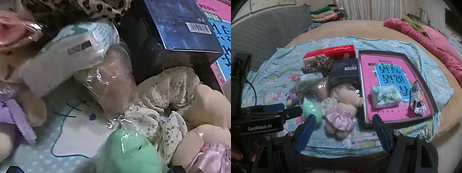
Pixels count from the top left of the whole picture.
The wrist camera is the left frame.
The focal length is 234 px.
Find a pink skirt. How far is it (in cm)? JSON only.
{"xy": [214, 164], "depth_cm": 15.6}
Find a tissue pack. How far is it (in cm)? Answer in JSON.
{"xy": [62, 59], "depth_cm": 13.2}
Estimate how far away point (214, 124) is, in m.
0.176
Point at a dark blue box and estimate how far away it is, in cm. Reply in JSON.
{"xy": [172, 32], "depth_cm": 18.4}
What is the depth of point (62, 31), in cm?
13.5
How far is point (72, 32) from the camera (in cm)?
12.9
